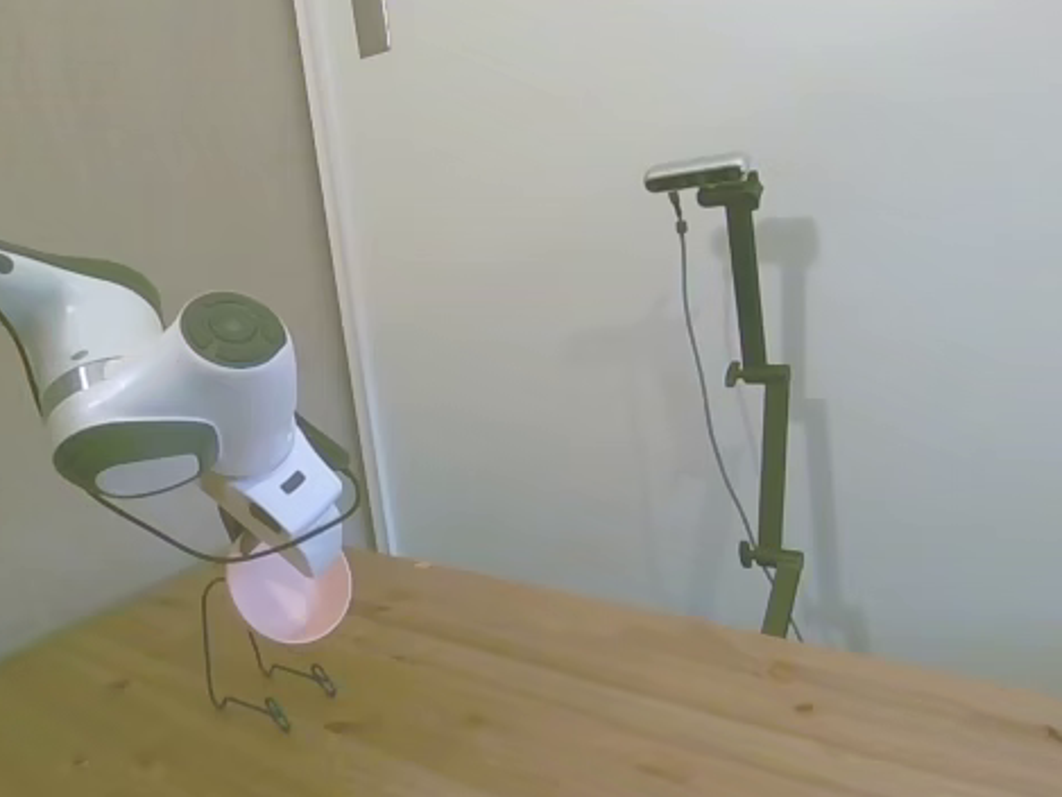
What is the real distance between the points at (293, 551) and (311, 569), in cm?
2.4
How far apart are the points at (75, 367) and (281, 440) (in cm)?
15.7
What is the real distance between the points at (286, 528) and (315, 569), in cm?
6.4
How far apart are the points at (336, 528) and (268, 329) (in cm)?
20.1
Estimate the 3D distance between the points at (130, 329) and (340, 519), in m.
0.229
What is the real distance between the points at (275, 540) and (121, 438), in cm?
21.3
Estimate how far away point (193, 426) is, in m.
0.608
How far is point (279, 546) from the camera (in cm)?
77.1
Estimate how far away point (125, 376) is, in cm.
59.8
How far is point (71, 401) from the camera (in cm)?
59.9
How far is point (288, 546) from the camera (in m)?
0.758
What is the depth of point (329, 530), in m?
0.732
